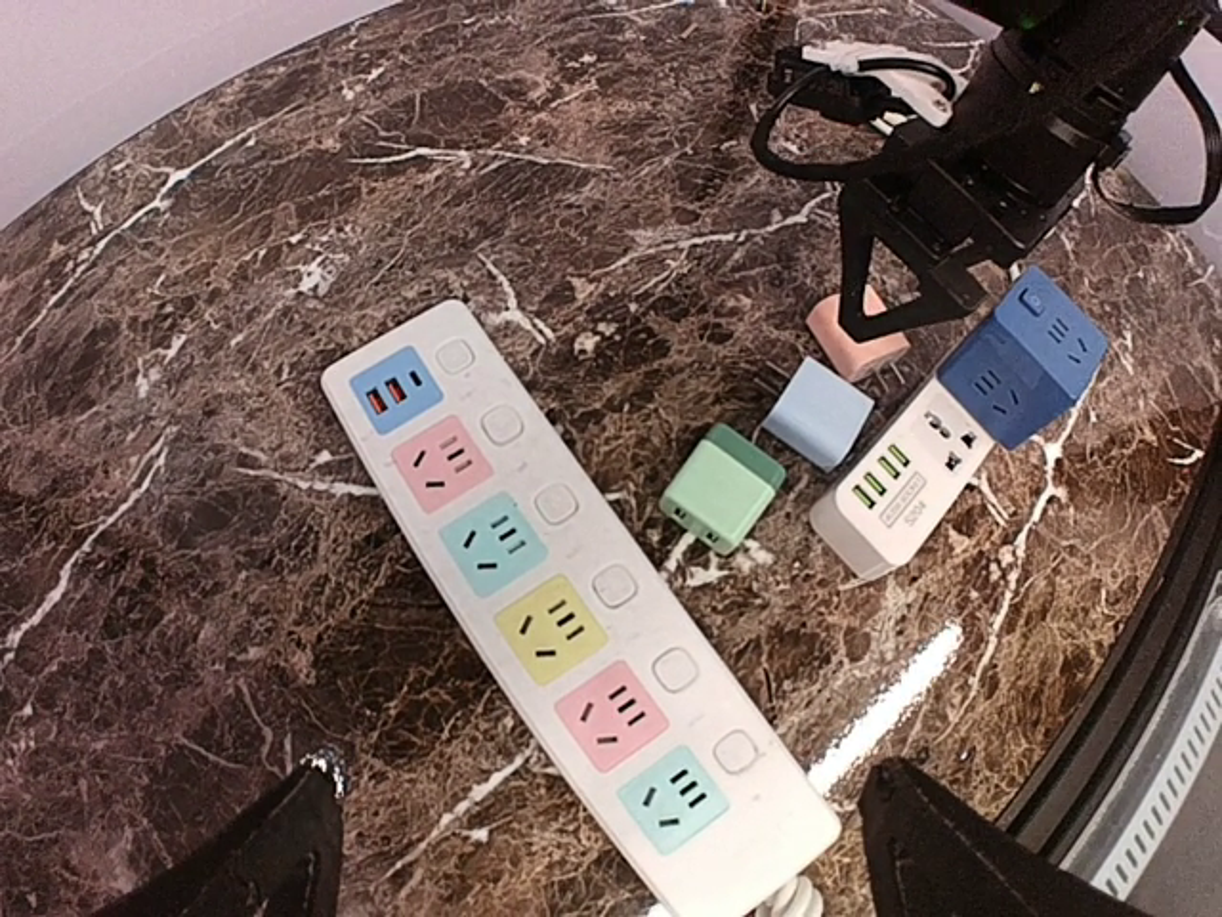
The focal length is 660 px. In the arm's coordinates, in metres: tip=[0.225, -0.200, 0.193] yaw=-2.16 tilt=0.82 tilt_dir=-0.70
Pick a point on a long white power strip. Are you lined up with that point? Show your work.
Long white power strip: pixel (613, 677)
Where the gripper would land if lowered vertically: (562, 755)
Gap right in the image ~ 0.020 m
Gap up in the image ~ 0.031 m
Image right, in the arm's axes = (cos(yaw), sin(yaw)) = (cos(-2.16), sin(-2.16)) = (-0.556, -0.831)
Image up, in the arm's axes = (-sin(yaw), cos(yaw)) = (0.831, -0.556)
Move = gap right * image right + gap up * image up = 0.020 * (-0.556, -0.831) + 0.031 * (0.831, -0.556) = (0.015, -0.034) m
Goal = tip + move = (0.225, -0.200) + (0.015, -0.034) = (0.240, -0.234) m
Length of the move = sqrt(0.015**2 + (-0.034)**2) = 0.037 m
Lined up (within 0.02 m)? 0.037 >= 0.02, so no
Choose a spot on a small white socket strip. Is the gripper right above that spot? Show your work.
Small white socket strip: pixel (892, 497)
Where the gripper would land if lowered vertically: (562, 755)
Gap right in the image ~ 0.153 m
Gap up in the image ~ 0.106 m
Image right, in the arm's axes = (cos(yaw), sin(yaw)) = (cos(-2.16), sin(-2.16)) = (-0.556, -0.831)
Image up, in the arm's axes = (-sin(yaw), cos(yaw)) = (0.831, -0.556)
Move = gap right * image right + gap up * image up = 0.153 * (-0.556, -0.831) + 0.106 * (0.831, -0.556) = (0.003, -0.186) m
Goal = tip + move = (0.225, -0.200) + (0.003, -0.186) = (0.228, -0.386) m
Length of the move = sqrt(0.003**2 + (-0.186)**2) = 0.186 m
Lined up (within 0.02 m)? 0.186 >= 0.02, so no
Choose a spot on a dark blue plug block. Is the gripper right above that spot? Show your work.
Dark blue plug block: pixel (1024, 367)
Where the gripper would land if lowered vertically: (562, 755)
Gap right in the image ~ 0.209 m
Gap up in the image ~ 0.150 m
Image right, in the arm's axes = (cos(yaw), sin(yaw)) = (cos(-2.16), sin(-2.16)) = (-0.556, -0.831)
Image up, in the arm's axes = (-sin(yaw), cos(yaw)) = (0.831, -0.556)
Move = gap right * image right + gap up * image up = 0.209 * (-0.556, -0.831) + 0.150 * (0.831, -0.556) = (0.008, -0.257) m
Goal = tip + move = (0.225, -0.200) + (0.008, -0.257) = (0.233, -0.457) m
Length of the move = sqrt(0.008**2 + (-0.257)**2) = 0.257 m
Lined up (within 0.02 m)? 0.257 >= 0.02, so no
